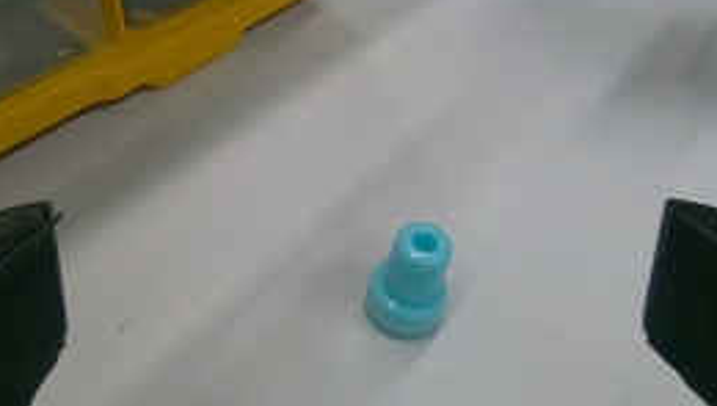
Report the depth value at pixel (108, 31).
0.240 meters
Report the depth value at pixel (552, 15).
0.362 meters
Report the depth value at pixel (470, 103).
0.295 meters
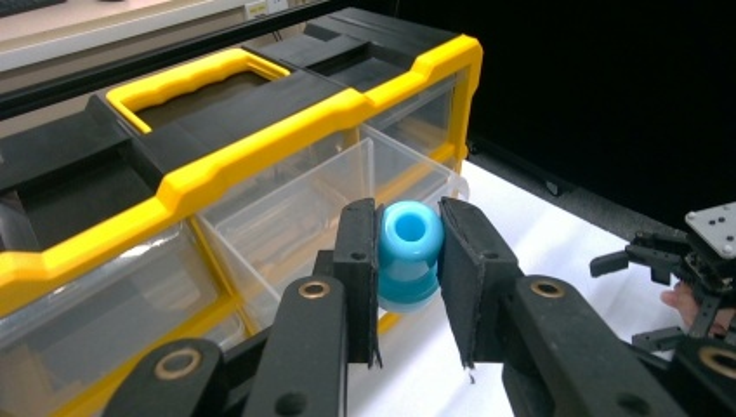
Report the depth value at pixel (594, 379).
0.050 meters
Report the depth value at pixel (514, 39).
1.277 meters
Report the depth value at pixel (82, 242).
0.165 meters
